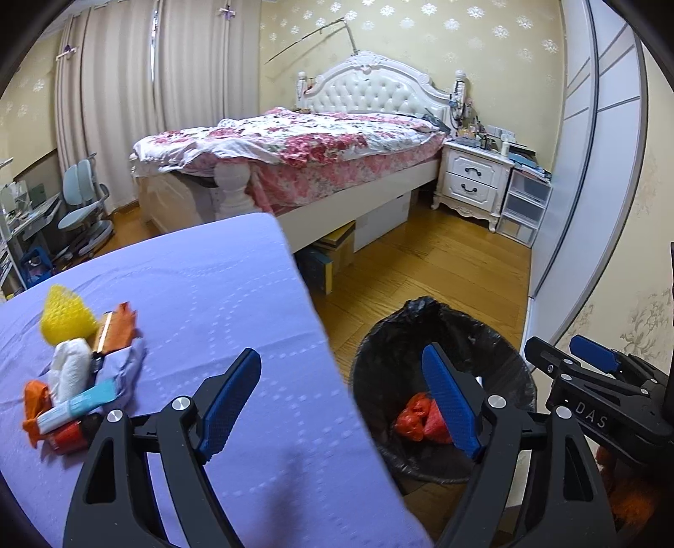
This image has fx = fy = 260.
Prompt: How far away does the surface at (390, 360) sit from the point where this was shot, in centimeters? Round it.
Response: 37cm

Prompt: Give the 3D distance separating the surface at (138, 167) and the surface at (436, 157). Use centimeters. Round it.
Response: 212cm

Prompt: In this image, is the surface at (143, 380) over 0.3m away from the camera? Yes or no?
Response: no

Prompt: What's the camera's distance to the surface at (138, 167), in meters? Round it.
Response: 1.27m

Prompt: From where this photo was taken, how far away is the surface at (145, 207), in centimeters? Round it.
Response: 161cm

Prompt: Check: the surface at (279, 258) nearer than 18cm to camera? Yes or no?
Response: no

